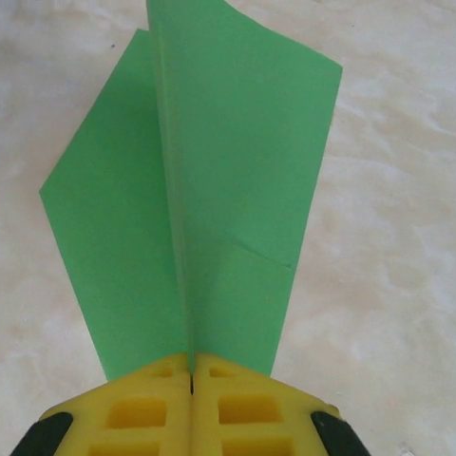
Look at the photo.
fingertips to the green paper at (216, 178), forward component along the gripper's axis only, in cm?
About 6.7 centimetres.
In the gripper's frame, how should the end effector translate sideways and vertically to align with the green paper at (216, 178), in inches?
Right: 0.4 inches; up: 1.2 inches.
